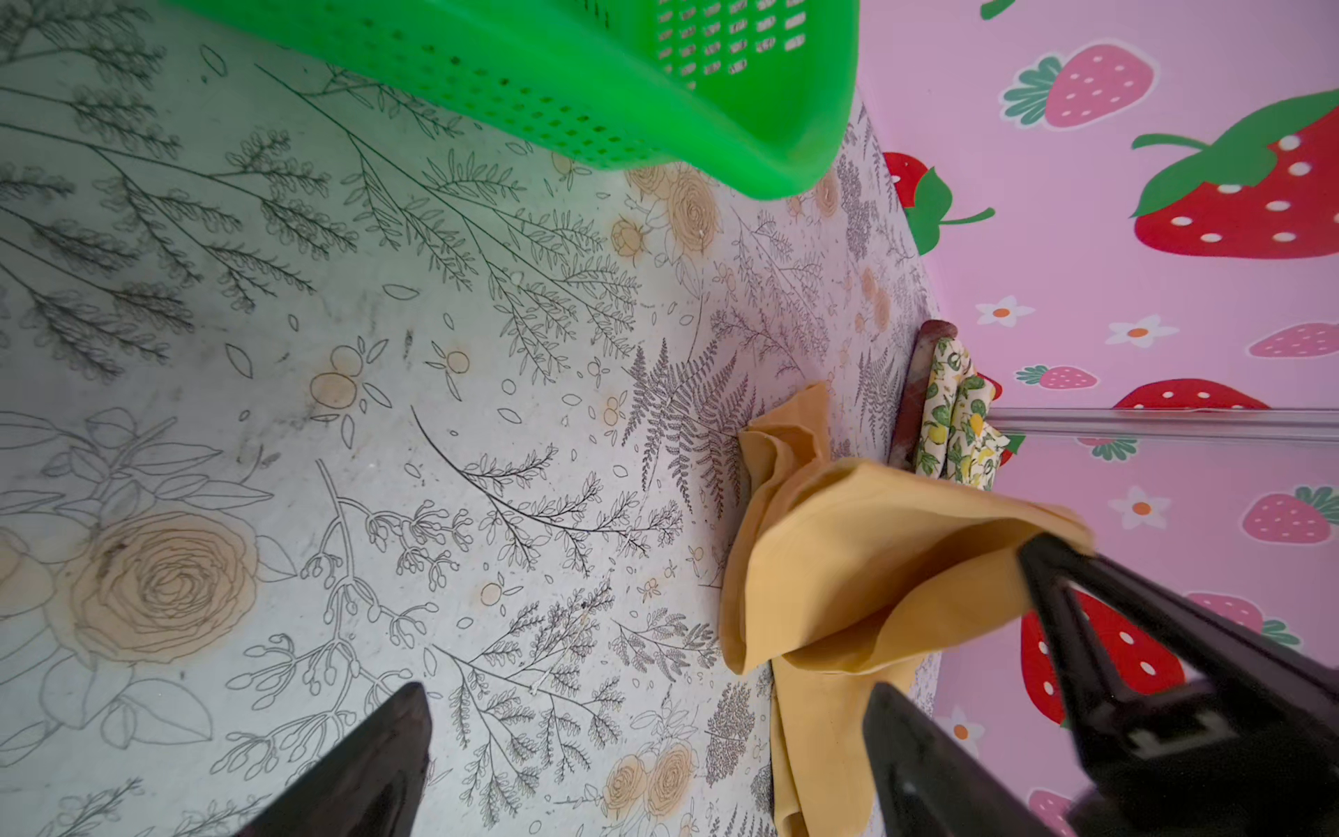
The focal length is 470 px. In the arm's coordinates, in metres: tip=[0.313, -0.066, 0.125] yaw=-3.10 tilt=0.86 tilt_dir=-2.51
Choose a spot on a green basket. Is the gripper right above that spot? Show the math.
Green basket: pixel (718, 85)
Going straight down, the gripper lands at: (429, 577)
Gap right in the picture ≈ 0.103 m
Gap up in the picture ≈ 0.192 m
Picture right, in the arm's axes = (cos(yaw), sin(yaw)) = (cos(-3.10), sin(-3.10)) = (-0.999, -0.042)
Picture up, in the arm's axes = (-sin(yaw), cos(yaw)) = (0.042, -0.999)
Move = gap right × picture right + gap up × picture up = 0.103 × (-0.999, -0.042) + 0.192 × (0.042, -0.999) = (-0.095, -0.196) m
New position = tip + move = (0.313, -0.066) + (-0.095, -0.196) = (0.218, -0.262) m
Length of the move = √((-0.095)² + (-0.196)²) = 0.218 m
Lined up (within 0.02 m)? 0.218 ≥ 0.02, so no
